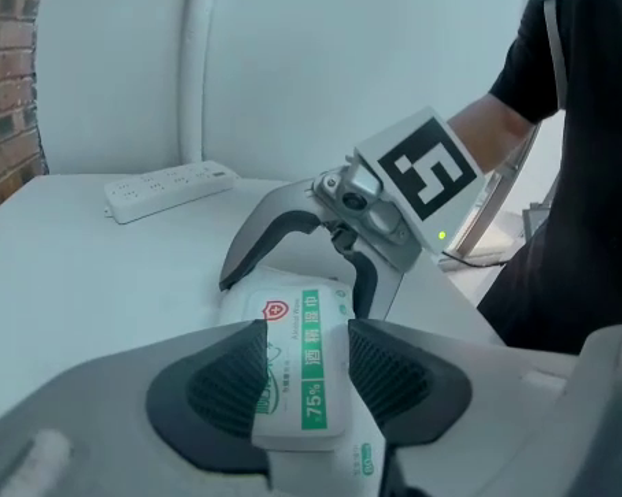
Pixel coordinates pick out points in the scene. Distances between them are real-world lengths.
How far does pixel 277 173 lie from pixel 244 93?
0.623 ft

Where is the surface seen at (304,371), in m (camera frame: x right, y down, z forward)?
(-0.003, 0.070, 0.111)

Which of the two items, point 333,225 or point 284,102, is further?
point 284,102

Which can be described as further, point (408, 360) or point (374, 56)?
point (374, 56)

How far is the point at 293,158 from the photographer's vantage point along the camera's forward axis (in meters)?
0.446

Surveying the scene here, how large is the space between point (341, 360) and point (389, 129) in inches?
6.16

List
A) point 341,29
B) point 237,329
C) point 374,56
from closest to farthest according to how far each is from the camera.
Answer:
point 237,329 < point 341,29 < point 374,56

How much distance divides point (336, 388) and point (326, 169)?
462 millimetres

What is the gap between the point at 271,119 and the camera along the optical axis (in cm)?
37.5

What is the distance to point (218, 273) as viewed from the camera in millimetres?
222

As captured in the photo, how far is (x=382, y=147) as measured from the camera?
0.398 feet

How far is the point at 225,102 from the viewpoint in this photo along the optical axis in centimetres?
32.6

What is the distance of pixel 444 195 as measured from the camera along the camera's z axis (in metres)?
0.121

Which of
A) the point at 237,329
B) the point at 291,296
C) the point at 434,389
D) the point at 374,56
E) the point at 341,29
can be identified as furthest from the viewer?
the point at 374,56

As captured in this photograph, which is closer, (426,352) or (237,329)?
(426,352)

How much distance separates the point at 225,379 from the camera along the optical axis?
0.244ft

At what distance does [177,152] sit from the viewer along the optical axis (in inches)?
14.10

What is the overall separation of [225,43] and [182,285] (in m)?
0.414

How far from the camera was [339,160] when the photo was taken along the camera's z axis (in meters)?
0.478

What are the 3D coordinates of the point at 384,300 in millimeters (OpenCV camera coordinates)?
(58, 42, 161)

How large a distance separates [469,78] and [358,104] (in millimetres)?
387

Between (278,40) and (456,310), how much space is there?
0.556 m

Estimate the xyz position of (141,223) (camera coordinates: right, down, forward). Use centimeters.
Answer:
(-23.5, -2.8, 23.8)
